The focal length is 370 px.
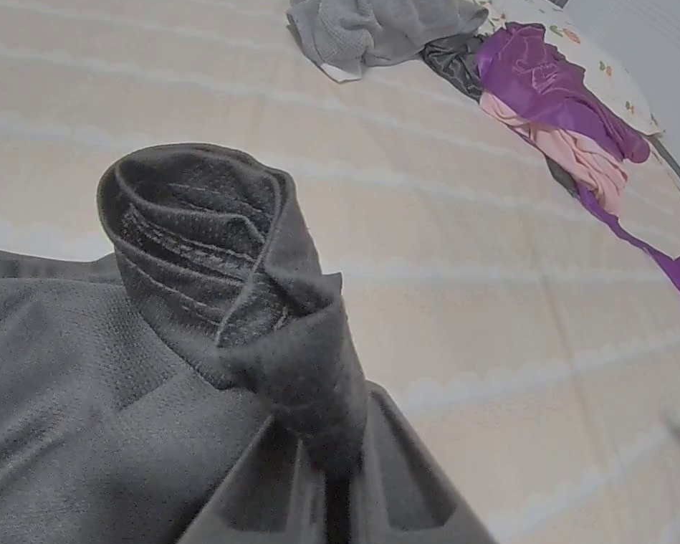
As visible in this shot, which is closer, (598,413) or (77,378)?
(77,378)

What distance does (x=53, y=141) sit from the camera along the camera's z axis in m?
0.174

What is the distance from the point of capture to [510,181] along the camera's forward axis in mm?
339

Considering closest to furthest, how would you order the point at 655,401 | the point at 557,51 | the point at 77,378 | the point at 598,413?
1. the point at 77,378
2. the point at 598,413
3. the point at 655,401
4. the point at 557,51

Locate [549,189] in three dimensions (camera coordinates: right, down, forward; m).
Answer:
(0.228, -0.082, 0.364)

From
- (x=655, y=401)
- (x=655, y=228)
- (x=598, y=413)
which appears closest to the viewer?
(x=598, y=413)

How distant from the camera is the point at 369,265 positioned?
22.0 centimetres

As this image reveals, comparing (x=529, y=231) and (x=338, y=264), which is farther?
(x=529, y=231)

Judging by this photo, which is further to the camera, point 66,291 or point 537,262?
point 537,262

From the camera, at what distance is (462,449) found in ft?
0.602

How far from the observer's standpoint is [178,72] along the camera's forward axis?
0.240 m

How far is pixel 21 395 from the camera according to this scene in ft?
0.363

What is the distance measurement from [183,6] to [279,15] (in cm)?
10.8

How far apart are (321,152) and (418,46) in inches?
10.16

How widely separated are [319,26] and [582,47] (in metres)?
0.669

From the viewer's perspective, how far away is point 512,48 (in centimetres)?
38.9

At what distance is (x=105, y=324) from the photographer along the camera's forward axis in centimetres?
13.3

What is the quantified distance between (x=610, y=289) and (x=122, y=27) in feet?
1.662

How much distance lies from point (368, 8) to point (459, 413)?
0.333m

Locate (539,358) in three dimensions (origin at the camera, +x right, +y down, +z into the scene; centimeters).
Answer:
(13.3, 6.2, 23.4)

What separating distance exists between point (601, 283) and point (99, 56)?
0.475 metres

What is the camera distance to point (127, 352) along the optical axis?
0.131m

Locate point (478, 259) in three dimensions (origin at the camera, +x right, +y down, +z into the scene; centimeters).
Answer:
(10.0, -0.7, 26.0)
